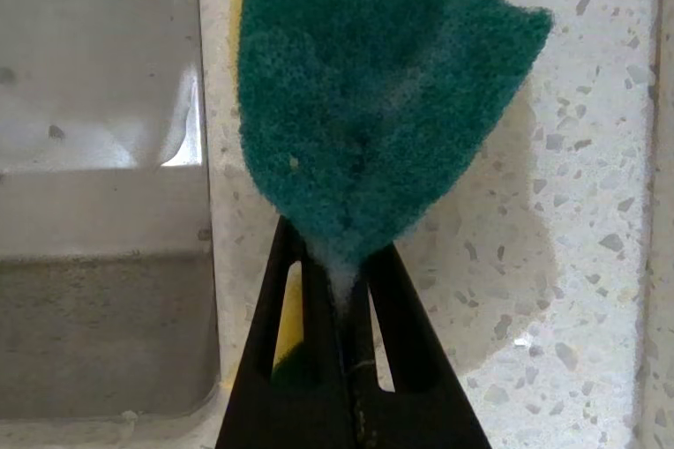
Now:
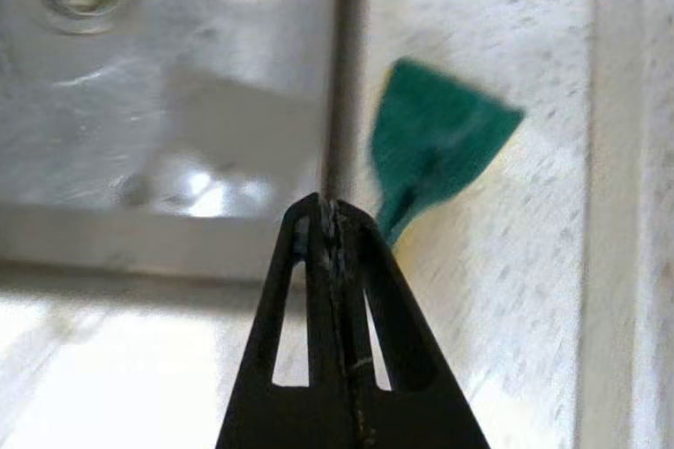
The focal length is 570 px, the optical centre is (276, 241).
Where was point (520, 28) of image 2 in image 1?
out of view
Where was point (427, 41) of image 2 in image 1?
out of view
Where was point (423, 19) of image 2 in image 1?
out of view
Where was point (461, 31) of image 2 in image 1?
out of view
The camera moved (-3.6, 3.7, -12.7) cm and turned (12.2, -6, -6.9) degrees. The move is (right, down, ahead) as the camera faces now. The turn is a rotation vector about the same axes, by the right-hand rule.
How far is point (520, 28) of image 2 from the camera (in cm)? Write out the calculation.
Same point in image 1: out of view, so can't triangulate
Depth ≈ 27.0 cm
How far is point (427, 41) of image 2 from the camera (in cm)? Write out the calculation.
Same point in image 1: out of view, so can't triangulate
Depth ≈ 27.4 cm
